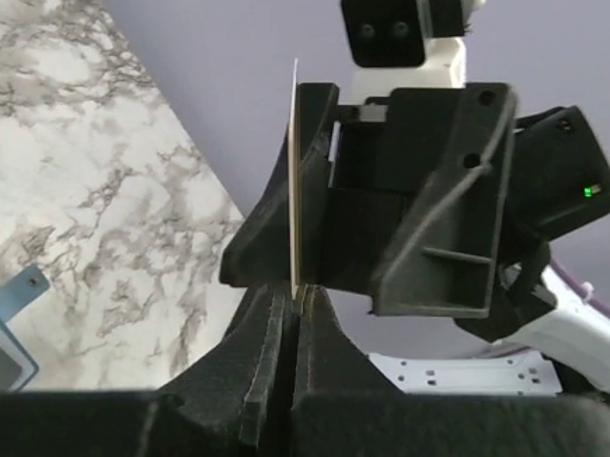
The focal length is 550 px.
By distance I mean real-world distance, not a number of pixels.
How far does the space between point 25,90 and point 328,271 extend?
0.391 metres

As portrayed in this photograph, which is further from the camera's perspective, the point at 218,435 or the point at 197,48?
the point at 197,48

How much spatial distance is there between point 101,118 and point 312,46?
0.266 metres

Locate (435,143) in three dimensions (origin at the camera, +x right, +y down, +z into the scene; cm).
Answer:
(5.9, -3.8, 24.7)

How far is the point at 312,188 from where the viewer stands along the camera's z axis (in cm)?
24.5

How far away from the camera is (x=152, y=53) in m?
0.716

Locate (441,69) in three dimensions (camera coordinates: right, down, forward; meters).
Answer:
(0.067, -0.079, 0.269)

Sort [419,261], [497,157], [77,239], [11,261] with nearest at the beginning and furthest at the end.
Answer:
1. [419,261]
2. [497,157]
3. [11,261]
4. [77,239]

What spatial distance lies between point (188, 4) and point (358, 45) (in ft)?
1.541

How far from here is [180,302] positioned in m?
0.582

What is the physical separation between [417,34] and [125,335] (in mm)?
369

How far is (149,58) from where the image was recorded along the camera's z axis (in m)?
0.718

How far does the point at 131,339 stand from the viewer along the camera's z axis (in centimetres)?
50.1

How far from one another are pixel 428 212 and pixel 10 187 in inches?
15.05

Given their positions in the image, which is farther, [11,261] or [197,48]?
[197,48]

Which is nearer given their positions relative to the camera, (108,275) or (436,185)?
(436,185)

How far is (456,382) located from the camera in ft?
1.669

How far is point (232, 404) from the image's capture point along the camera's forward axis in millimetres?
72

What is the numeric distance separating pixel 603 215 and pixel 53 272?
0.409 meters

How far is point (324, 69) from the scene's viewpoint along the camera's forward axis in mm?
692

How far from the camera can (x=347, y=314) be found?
861 millimetres

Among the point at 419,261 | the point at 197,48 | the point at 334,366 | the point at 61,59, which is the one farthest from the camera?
the point at 197,48

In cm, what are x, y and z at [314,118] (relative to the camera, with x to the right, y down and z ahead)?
(0.5, -5.1, 25.8)
